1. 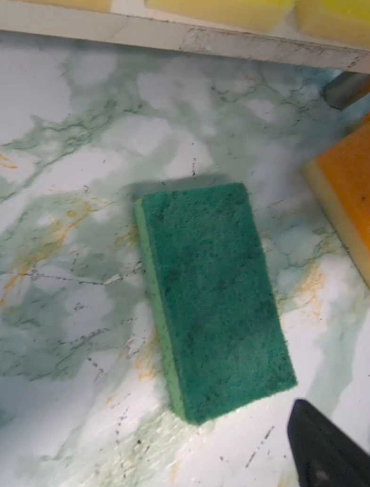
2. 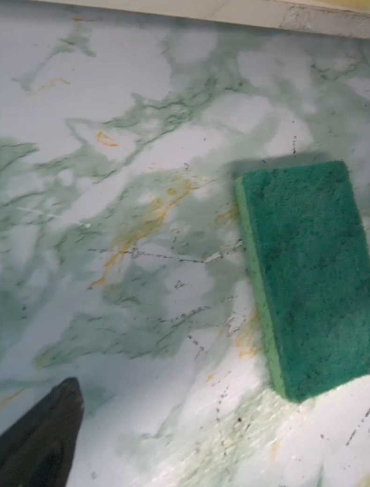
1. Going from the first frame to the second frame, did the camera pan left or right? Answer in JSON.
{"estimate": "left"}
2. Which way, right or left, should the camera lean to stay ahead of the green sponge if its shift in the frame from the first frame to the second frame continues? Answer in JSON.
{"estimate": "right"}
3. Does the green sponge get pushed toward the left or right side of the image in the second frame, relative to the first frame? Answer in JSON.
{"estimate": "right"}
